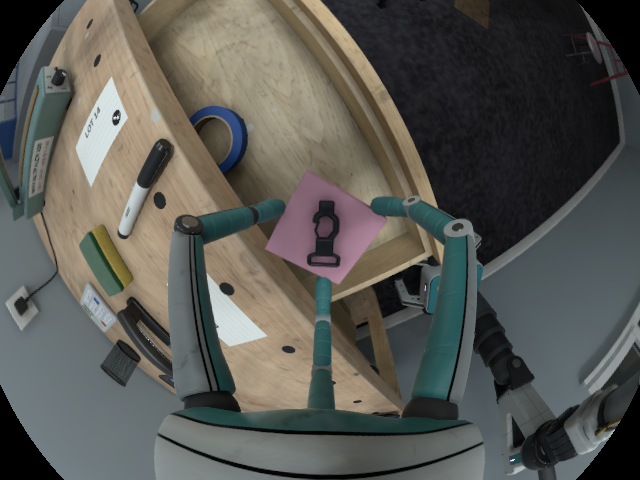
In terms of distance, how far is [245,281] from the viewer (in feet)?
0.681

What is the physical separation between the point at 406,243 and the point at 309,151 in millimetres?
209

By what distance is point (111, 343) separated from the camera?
34.0 cm

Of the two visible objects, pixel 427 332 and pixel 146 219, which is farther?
pixel 427 332

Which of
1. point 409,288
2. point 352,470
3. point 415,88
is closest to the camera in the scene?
point 352,470

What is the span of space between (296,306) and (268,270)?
53 millimetres

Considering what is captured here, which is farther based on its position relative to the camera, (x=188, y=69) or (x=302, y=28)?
(x=188, y=69)

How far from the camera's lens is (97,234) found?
167 millimetres

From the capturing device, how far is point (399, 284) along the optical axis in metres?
1.147

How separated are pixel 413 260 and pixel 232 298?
0.246 metres

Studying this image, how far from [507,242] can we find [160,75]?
1.874 meters

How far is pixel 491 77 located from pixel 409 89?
61.2 cm

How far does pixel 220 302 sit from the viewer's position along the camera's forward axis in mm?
223

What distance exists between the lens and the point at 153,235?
187 mm

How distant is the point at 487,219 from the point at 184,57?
1586 millimetres

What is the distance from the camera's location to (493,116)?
78.6 cm

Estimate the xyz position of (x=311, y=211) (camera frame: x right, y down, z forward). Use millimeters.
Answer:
(-7, -22, 164)

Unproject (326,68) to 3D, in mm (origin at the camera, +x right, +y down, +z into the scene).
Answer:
(9, -232, 220)

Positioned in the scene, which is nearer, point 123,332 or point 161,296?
point 161,296

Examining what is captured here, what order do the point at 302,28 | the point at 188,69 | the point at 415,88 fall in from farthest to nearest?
the point at 415,88 → the point at 188,69 → the point at 302,28

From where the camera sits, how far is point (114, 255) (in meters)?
0.191

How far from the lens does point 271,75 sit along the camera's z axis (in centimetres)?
24.4

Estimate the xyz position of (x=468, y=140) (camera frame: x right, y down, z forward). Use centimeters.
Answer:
(81.9, -54.9, 87.5)
